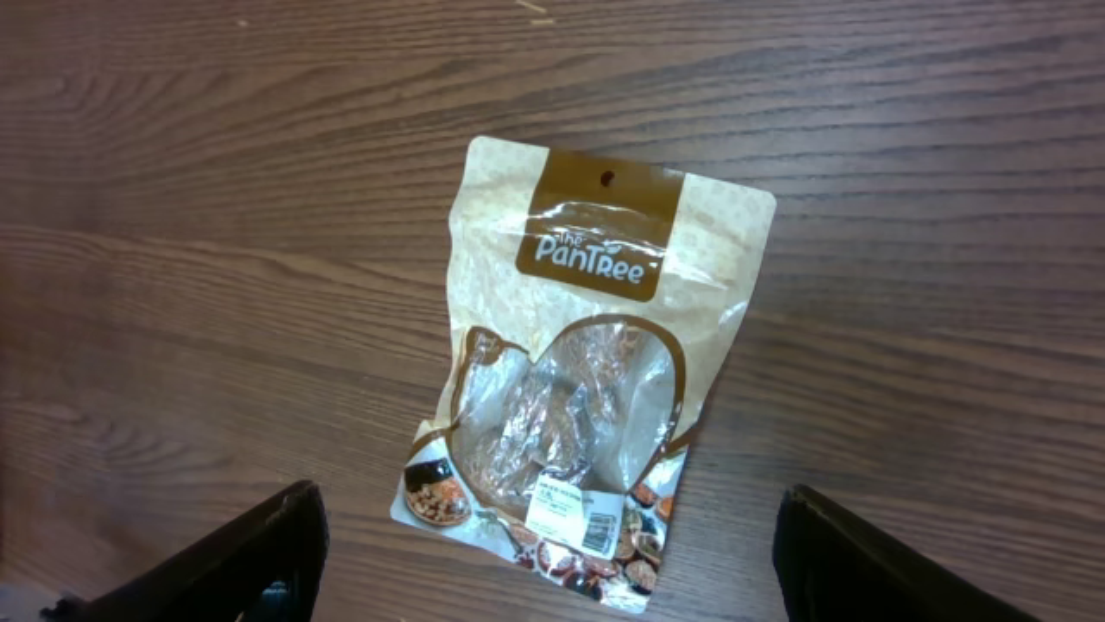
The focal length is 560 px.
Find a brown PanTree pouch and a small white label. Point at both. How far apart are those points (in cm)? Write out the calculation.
Brown PanTree pouch: pixel (605, 265), depth ≈ 27.2 cm
Small white label: pixel (574, 517), depth ≈ 29.3 cm
Offset in the image plane ≈ 13.1 cm
Depth offset = 29.3 - 27.2 = 2.1 cm
Distance = √(offset in the image plane² + depth offset²) = √(13.1² + 2.1²) = 13.3 cm
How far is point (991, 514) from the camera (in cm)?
24.6
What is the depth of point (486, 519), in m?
0.316
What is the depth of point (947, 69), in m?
0.231
